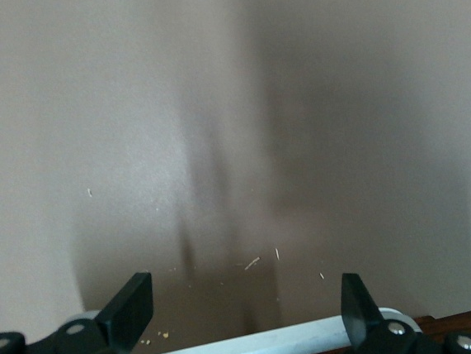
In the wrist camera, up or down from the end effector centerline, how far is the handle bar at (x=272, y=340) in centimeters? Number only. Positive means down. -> +3.0
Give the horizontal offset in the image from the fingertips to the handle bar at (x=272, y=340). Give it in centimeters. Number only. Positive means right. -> +1.3
